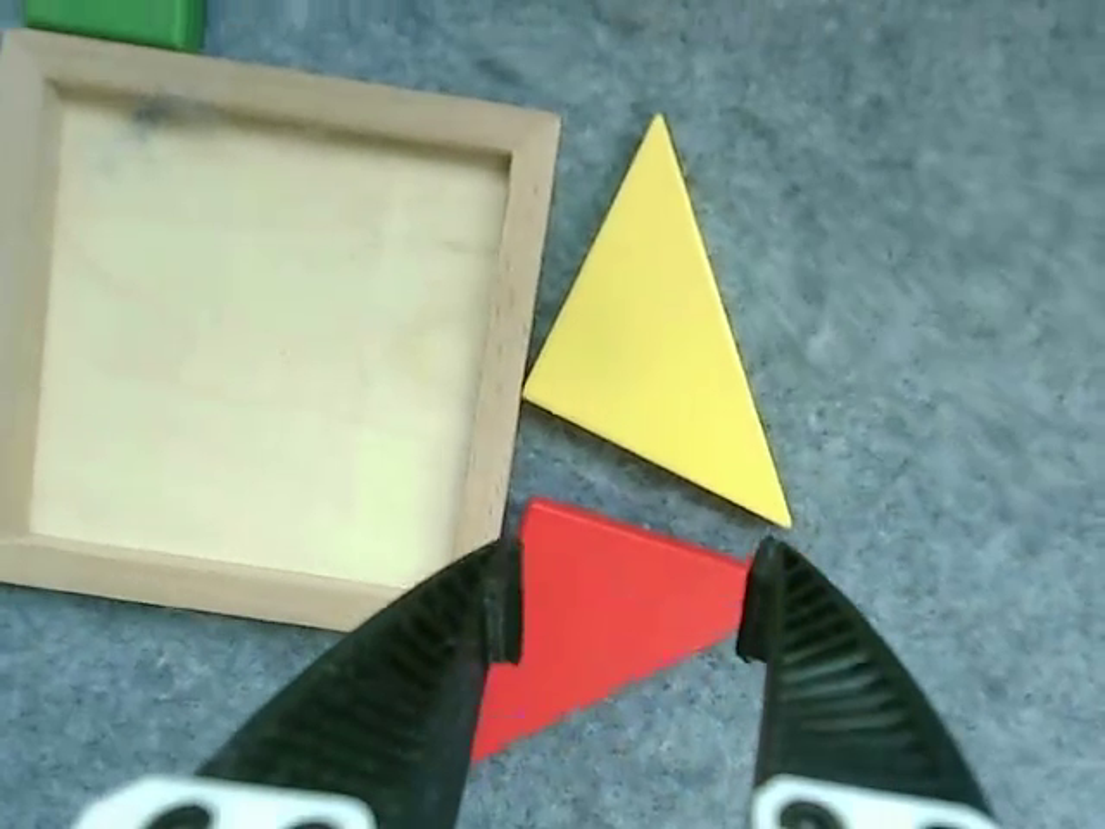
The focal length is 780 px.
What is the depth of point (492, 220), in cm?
18.0
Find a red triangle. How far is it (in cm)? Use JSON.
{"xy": [624, 600], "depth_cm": 18.0}
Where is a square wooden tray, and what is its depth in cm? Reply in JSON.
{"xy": [270, 268], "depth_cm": 18.1}
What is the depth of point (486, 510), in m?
0.179
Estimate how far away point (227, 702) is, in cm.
19.2
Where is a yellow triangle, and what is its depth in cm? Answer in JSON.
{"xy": [639, 363], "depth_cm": 17.6}
